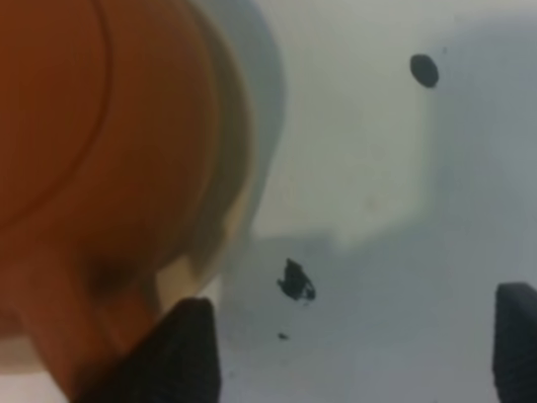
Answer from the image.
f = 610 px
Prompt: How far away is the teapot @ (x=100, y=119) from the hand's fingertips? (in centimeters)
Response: roughly 5.9 cm

